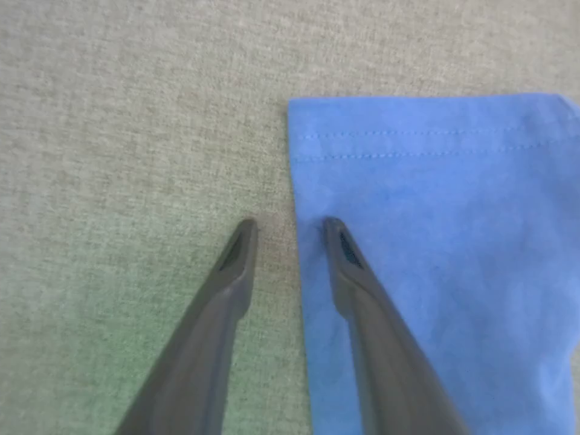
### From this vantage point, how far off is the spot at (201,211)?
10.1 centimetres

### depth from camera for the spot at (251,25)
10.2 centimetres

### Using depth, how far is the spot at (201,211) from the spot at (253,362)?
5.3 centimetres

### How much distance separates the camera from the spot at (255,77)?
10.3 centimetres

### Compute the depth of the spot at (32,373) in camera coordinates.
9.6 centimetres

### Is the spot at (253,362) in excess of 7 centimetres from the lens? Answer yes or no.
yes

